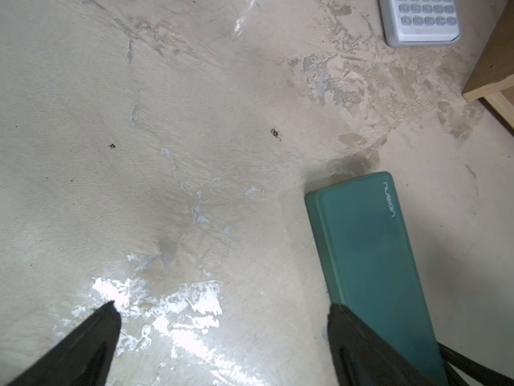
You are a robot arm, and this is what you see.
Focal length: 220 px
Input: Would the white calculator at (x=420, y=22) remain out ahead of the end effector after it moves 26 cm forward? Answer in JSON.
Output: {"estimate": false}
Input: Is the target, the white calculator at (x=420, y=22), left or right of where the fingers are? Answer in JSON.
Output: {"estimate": "right"}
